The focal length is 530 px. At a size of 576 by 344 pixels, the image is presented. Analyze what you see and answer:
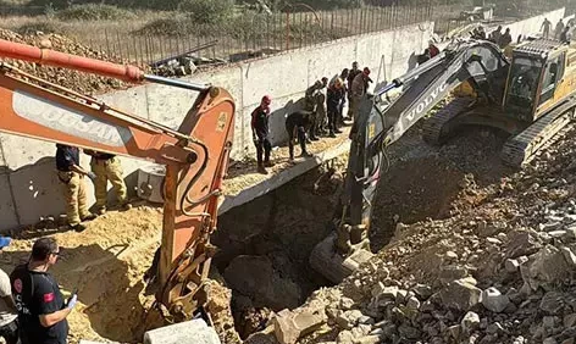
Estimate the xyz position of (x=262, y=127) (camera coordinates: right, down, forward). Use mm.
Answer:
(-448, -798, 9519)

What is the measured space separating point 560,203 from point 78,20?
1728cm

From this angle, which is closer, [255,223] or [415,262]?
[415,262]

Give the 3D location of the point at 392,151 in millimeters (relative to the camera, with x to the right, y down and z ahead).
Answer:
(2237, -432, 11381)

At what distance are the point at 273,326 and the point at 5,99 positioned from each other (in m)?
3.66

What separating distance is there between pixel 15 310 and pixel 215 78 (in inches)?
243

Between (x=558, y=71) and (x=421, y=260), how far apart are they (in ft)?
19.4

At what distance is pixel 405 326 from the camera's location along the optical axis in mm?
5298

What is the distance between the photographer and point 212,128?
5.28 m

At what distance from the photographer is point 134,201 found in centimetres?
854

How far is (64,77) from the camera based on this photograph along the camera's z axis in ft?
32.2

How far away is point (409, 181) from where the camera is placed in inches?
390

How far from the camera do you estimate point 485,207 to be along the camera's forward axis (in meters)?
8.06

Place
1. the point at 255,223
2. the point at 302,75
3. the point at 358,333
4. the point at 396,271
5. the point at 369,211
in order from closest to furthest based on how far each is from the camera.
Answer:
1. the point at 358,333
2. the point at 396,271
3. the point at 369,211
4. the point at 255,223
5. the point at 302,75

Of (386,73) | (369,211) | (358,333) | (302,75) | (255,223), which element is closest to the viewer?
(358,333)

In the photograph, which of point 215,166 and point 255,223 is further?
point 255,223

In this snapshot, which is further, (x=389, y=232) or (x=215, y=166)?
(x=389, y=232)

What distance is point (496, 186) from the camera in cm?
910

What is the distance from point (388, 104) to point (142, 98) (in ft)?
13.1

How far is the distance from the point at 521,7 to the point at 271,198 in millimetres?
31069

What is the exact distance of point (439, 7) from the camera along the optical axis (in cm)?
2888

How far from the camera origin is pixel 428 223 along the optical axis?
7.99 meters

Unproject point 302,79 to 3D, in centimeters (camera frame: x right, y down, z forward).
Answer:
(31, -206, 1185)
